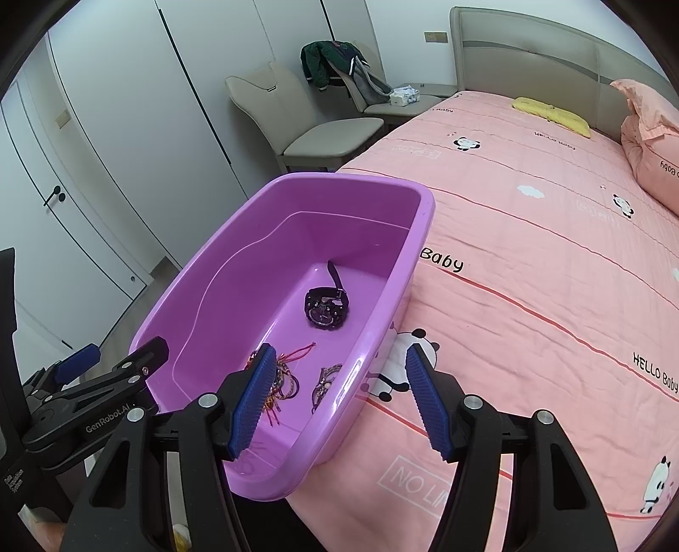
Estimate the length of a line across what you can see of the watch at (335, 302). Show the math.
Real size ≈ 6.5 cm
Edges: (314, 288), (348, 311)
Size in the image = sqrt((348 - 314)^2 + (311 - 288)^2) = 41 px
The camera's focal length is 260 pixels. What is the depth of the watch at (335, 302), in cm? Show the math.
Distance from the camera = focal length * real size / size in the image = 260 * 6.5 / 41 = 41.2 cm
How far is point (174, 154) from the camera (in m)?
0.878
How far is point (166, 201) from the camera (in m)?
0.957
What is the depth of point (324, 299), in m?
0.378
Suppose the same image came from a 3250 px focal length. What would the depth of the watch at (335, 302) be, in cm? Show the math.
Distance from the camera = focal length * real size / size in the image = 3250 * 6.5 / 41 = 515.2 cm
